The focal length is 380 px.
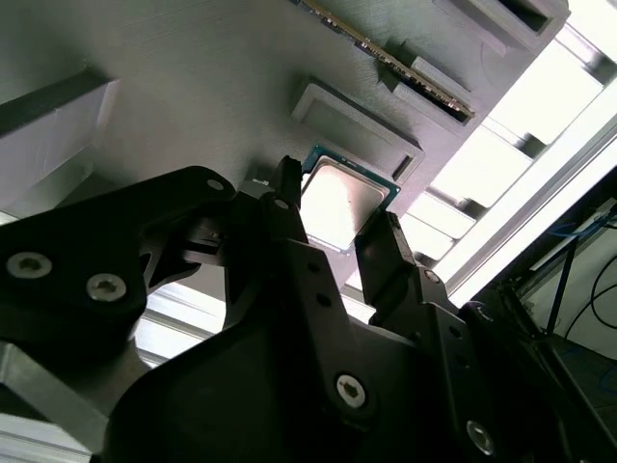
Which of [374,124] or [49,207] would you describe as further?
[49,207]

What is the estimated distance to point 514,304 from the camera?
3.787 ft

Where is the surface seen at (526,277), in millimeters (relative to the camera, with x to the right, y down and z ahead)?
(707, 155, 1221)

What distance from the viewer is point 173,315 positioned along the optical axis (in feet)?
0.796

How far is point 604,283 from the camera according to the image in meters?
1.168

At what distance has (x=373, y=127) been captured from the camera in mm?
157

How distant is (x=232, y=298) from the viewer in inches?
4.02

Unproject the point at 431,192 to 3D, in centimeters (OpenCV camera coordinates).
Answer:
(6.3, -1.9, 19.4)

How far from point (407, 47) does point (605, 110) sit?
0.100m

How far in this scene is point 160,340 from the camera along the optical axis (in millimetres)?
254

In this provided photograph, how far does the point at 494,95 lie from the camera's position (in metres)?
0.159

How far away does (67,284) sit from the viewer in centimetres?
6.3

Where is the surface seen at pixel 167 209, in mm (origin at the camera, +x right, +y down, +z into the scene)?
(-34, -5, 92)

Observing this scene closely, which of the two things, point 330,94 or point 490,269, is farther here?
point 490,269

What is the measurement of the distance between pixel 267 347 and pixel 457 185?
0.499 ft

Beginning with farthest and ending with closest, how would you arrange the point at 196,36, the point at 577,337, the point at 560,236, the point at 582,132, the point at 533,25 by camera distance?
1. the point at 577,337
2. the point at 560,236
3. the point at 582,132
4. the point at 196,36
5. the point at 533,25

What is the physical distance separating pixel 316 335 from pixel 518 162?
16.1 centimetres

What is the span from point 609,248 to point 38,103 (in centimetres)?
137.2

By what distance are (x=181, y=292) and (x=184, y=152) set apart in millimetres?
95

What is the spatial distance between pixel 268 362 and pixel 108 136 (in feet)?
0.476

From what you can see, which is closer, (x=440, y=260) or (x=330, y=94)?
(x=330, y=94)

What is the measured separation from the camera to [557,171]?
0.613 feet

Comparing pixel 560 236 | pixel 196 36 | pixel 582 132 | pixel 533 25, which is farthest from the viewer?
pixel 560 236
